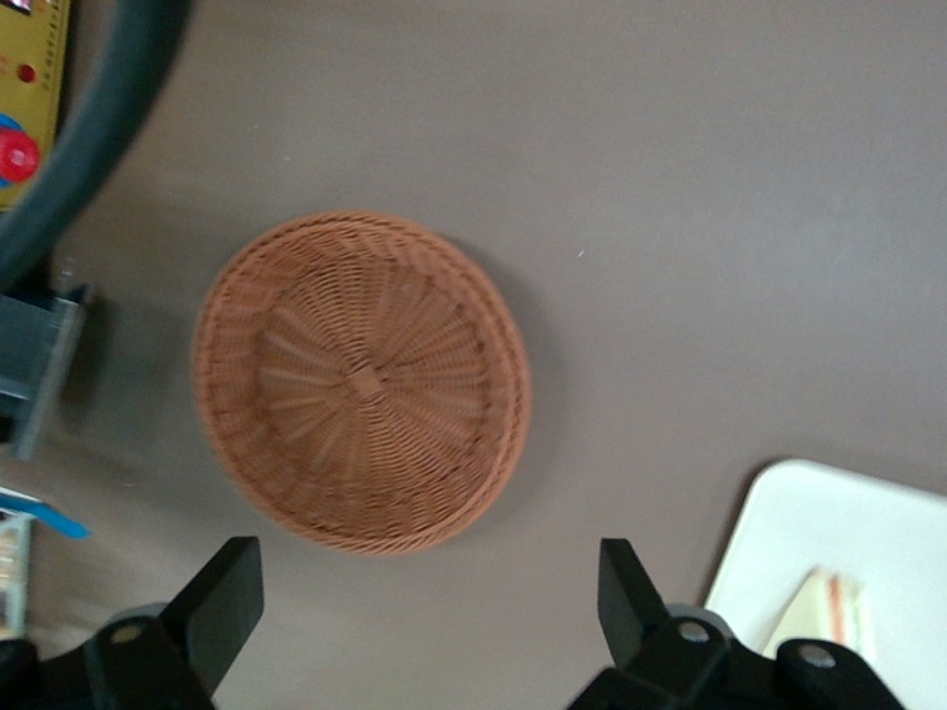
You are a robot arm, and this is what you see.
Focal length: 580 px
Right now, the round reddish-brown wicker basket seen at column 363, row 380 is 36.4 cm from the gripper tips.
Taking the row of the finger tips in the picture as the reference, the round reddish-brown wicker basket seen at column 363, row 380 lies above it.
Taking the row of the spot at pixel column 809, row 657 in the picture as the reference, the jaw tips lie above it.
